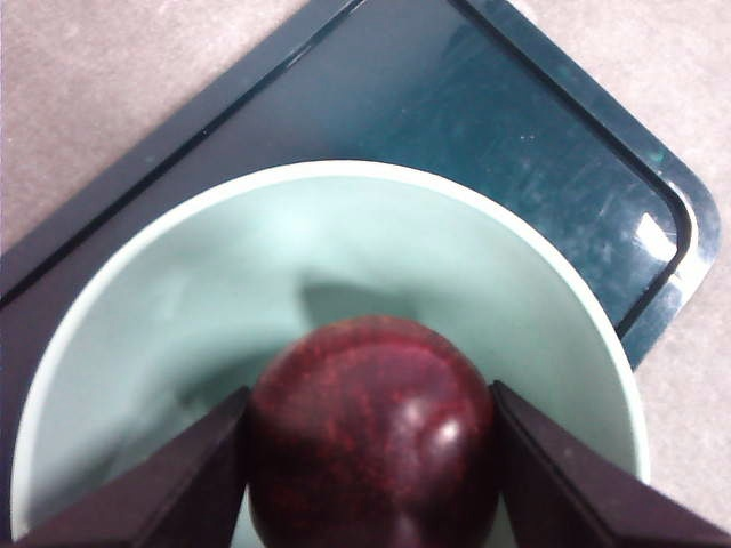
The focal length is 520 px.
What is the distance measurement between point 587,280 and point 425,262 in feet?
0.233

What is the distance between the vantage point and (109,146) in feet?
0.549

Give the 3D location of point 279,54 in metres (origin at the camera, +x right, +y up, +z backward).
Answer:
(-0.033, 0.076, -0.178)

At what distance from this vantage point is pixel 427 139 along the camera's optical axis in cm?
18.1

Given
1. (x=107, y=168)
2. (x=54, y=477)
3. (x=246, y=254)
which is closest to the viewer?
(x=54, y=477)

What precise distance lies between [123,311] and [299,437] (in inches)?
1.91

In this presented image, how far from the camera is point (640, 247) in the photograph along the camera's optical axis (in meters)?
0.183

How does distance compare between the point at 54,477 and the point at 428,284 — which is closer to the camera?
the point at 54,477

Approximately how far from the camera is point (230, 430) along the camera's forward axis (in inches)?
3.90

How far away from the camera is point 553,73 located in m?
0.189

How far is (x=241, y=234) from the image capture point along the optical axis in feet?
0.409

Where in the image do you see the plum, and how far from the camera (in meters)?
(371, 438), 0.091 meters

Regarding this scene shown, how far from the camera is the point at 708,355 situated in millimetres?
182

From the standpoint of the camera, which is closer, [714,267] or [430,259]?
[430,259]

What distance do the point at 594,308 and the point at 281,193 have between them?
7.4 centimetres

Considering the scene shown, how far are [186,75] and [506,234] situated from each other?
125mm

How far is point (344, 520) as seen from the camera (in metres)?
0.089

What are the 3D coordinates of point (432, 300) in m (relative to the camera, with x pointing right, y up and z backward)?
(0.017, -0.008, -0.149)
